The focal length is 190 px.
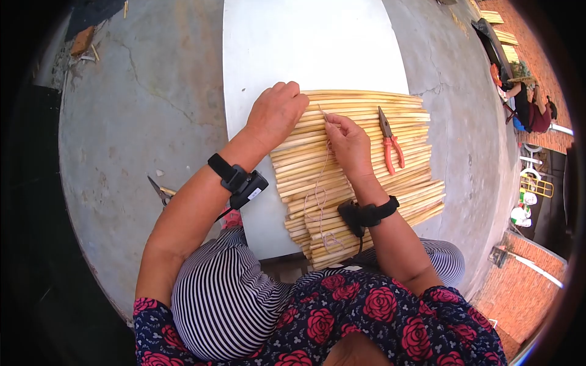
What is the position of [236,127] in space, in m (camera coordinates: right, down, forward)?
(-0.101, -0.113, 0.312)

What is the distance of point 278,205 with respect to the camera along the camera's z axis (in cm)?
36.0

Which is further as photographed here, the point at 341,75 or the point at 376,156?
the point at 376,156

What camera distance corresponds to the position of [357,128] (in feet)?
0.925

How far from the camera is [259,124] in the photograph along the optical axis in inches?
10.03

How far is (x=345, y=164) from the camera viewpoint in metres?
0.288

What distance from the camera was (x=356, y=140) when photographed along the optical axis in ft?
0.914

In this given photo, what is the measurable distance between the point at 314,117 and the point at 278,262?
47.7 cm

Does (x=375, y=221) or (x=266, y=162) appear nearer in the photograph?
(x=375, y=221)

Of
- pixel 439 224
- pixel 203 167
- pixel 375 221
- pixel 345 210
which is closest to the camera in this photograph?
pixel 203 167

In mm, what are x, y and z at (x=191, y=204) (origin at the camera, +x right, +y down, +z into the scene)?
(-135, 19, 224)

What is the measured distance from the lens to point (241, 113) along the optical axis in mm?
309

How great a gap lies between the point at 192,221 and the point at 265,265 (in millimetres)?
411

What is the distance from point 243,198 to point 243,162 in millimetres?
70

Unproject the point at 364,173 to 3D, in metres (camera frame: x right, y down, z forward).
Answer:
(0.110, -0.025, 0.272)

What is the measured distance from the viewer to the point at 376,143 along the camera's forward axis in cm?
37.3

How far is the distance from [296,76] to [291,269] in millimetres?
581

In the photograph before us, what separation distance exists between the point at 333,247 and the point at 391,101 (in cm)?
35.1

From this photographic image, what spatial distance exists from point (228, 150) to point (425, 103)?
0.838 meters

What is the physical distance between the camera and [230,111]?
30.3cm

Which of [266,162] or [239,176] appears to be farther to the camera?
[266,162]

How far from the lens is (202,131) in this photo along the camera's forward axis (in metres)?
0.463

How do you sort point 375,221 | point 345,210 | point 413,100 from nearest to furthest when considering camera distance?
1. point 375,221
2. point 345,210
3. point 413,100
